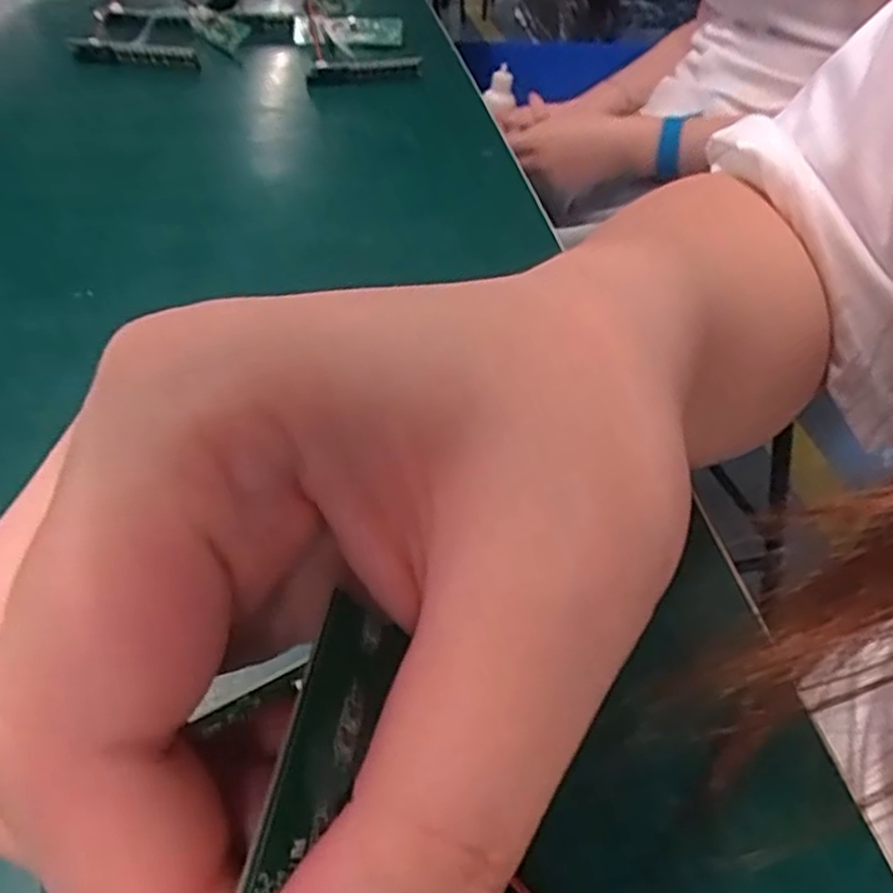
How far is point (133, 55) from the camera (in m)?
0.542
